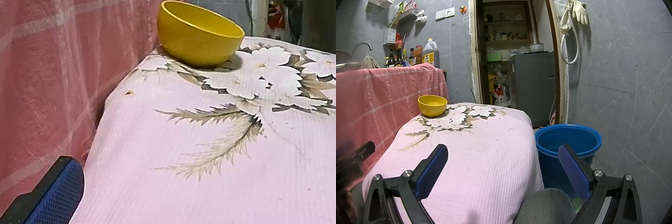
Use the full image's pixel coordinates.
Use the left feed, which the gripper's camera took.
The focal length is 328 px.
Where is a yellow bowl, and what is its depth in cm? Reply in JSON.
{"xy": [199, 34], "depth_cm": 44.9}
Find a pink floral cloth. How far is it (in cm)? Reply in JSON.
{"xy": [267, 187], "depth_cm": 23.5}
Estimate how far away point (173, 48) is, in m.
0.47
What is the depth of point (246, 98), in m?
0.39
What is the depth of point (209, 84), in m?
0.42
